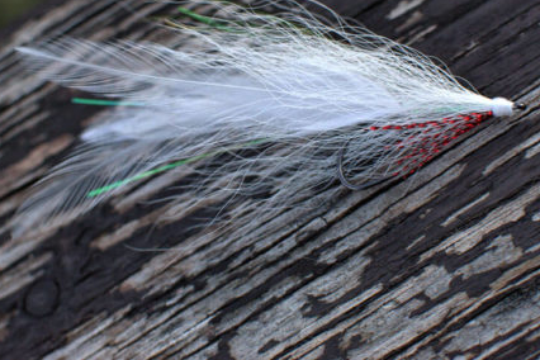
Query: Find the true width of the fly fishing lure at x=251, y=107. Give it in inches.
Result: 1.4
Query: Whats the length of the fly fishing lure at x=251, y=107
Give it in inches.
Result: 3.4
